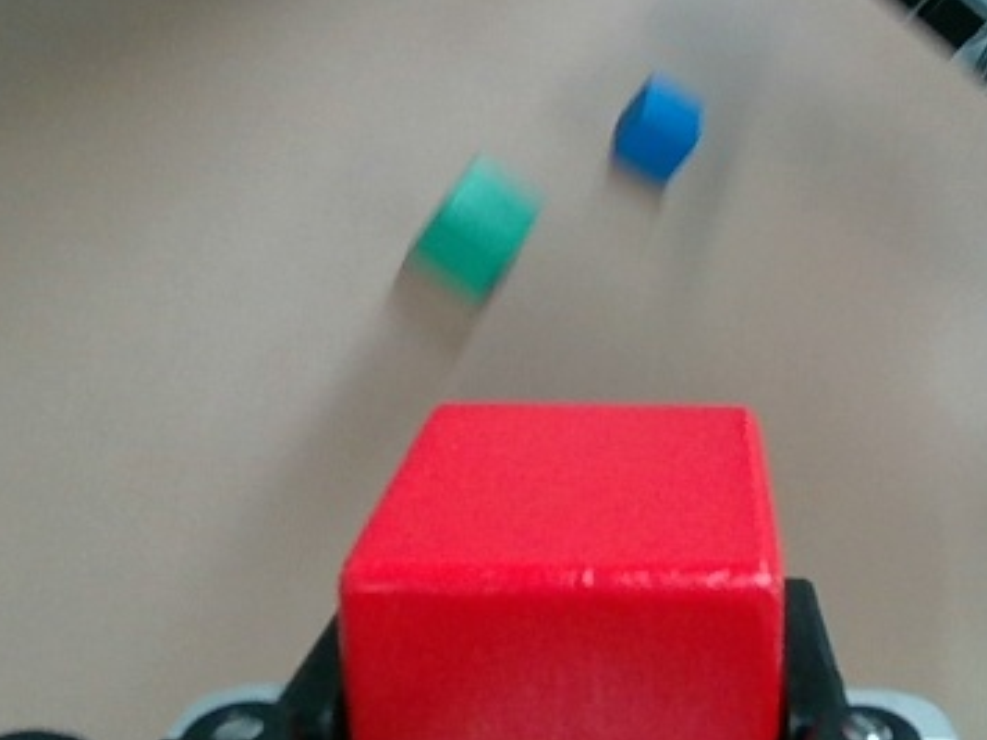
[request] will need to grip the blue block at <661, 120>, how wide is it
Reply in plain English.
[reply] The width of the blue block at <661, 120> is 5.9 cm.
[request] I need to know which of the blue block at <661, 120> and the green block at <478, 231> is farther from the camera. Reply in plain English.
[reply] Of the blue block at <661, 120> and the green block at <478, 231>, the more distant from the viewpoint is the blue block.
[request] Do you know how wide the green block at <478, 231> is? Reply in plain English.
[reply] The true width of the green block at <478, 231> is 4.9 cm.
